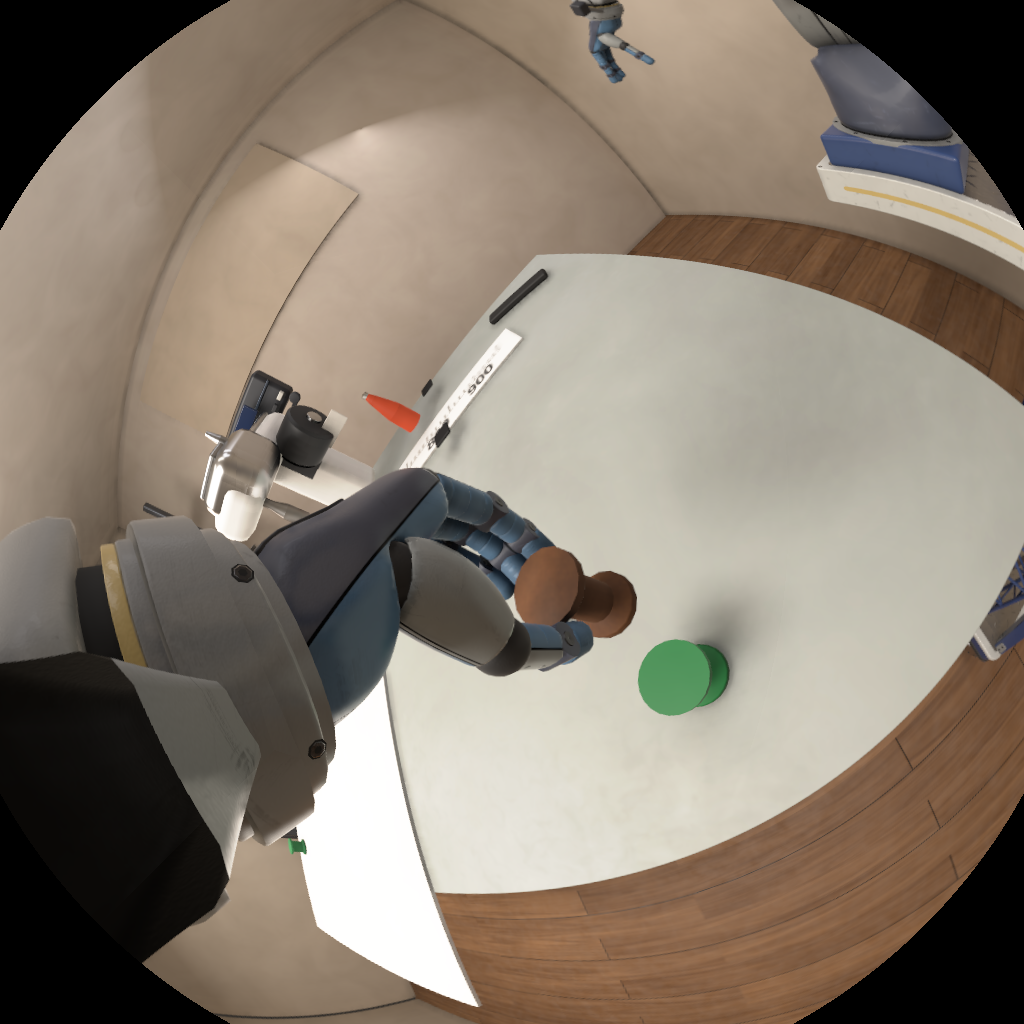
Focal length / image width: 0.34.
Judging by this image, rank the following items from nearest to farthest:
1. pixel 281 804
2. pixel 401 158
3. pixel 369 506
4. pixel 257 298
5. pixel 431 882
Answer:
pixel 281 804 < pixel 369 506 < pixel 431 882 < pixel 401 158 < pixel 257 298

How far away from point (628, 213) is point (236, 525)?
2.715 metres

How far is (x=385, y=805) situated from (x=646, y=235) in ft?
10.123

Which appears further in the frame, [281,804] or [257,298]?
[257,298]

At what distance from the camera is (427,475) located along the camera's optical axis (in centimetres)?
11.5

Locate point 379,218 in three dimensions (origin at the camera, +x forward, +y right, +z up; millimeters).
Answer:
(1385, -740, 1638)

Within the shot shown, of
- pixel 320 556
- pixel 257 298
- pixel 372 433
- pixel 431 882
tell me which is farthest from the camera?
pixel 372 433

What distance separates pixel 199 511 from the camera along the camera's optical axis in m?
2.021

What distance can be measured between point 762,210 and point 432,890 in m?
2.776

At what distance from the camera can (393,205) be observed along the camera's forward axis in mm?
1358

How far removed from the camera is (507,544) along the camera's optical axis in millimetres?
169

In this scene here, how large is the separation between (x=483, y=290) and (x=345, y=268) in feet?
2.778

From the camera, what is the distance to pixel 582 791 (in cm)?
27.5

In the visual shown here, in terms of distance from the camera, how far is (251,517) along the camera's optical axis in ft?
2.034

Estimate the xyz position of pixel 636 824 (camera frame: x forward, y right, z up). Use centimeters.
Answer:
(22.0, 11.5, -28.9)

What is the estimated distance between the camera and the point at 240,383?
1.648 m

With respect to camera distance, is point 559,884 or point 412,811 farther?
point 412,811

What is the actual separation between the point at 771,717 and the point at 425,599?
11.38 inches

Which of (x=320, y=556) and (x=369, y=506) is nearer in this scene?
(x=320, y=556)

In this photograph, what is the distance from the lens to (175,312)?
117.5cm

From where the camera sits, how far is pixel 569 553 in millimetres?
144

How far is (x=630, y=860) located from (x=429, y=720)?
37.6 centimetres

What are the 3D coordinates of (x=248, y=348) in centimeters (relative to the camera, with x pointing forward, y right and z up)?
(154.6, -159.0, 98.7)
